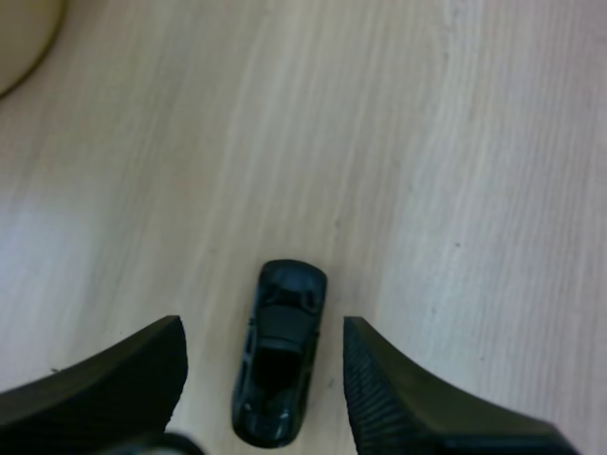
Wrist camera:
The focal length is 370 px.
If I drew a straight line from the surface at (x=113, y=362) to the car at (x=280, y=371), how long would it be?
6.0 centimeters.
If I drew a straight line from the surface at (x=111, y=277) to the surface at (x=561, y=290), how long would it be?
19.2 centimeters.
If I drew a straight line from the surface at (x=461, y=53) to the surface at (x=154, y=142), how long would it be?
14.5 centimeters.
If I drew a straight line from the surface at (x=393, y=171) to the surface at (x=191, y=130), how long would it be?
9.1 centimeters.
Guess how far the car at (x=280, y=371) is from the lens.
13.0 centimeters.
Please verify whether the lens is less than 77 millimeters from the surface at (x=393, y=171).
No.
